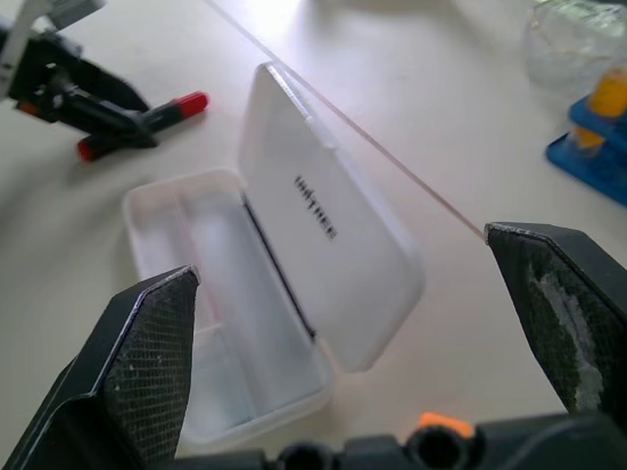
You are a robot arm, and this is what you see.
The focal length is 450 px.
I want to know how far the spot at pixel [149, 462] is from the camera. Use mm. Format: JSON
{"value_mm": 67}
I want to know how far the red marker at [178, 107] is from the camera. Use mm. Format: JSON
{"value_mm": 398}
I want to know how far the case at [323, 233] is from the camera. Use mm. Format: JSON
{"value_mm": 241}
I want to know how far the spot at pixel [188, 140] is from the camera. Use mm. Format: JSON
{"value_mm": 383}
I want to know how far the spot at pixel [308, 1] is from the camera. Use mm. Format: JSON
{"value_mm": 580}
I want to know how far the spot at pixel [240, 286] is from the camera. Use mm. Format: JSON
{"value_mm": 288}
Range to the spot at pixel [354, 428] (mm)? Format: JSON
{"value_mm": 236}
Along the viewing direction, how far away is the spot at pixel [336, 16] (mm)? Format: JSON
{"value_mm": 561}
